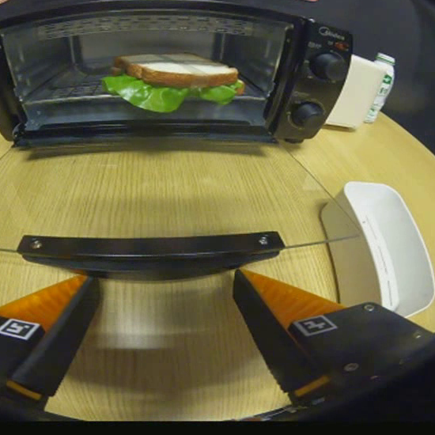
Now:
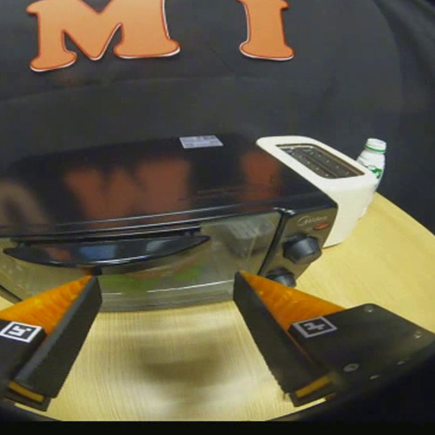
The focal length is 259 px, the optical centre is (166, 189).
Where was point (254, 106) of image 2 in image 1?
hidden
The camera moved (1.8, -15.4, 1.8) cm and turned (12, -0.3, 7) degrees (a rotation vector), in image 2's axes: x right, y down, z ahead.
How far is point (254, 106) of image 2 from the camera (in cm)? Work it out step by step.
In image 1: hidden, so can't triangulate
Depth by eye ~ 58.8 cm
